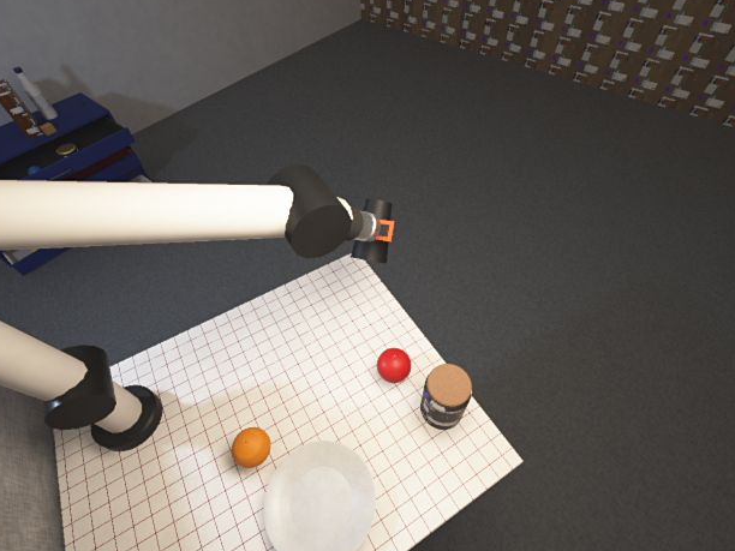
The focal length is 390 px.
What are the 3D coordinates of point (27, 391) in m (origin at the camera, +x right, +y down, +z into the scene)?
(-0.466, 0.159, 0.545)

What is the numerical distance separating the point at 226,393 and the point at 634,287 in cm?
179.1

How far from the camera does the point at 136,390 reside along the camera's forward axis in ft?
2.494

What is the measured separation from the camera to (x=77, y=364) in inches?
23.48

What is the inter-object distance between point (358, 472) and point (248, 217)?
18.64 inches

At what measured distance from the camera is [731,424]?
139.8 cm

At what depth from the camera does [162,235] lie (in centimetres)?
43.9

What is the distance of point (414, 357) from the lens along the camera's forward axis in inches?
32.23

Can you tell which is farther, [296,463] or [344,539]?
[296,463]

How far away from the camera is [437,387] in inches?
25.60

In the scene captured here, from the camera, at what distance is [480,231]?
2014 millimetres

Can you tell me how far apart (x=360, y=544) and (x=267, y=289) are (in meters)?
1.353

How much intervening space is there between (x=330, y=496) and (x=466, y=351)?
1055mm

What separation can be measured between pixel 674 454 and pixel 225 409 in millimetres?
1491

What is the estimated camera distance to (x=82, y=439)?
0.742 meters

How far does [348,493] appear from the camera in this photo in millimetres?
667

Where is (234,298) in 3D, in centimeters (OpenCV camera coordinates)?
(-60.8, 10.4, 181.4)

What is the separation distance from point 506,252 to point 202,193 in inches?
67.26

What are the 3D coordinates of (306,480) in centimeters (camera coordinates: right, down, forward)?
(-10.4, 35.3, 68.2)
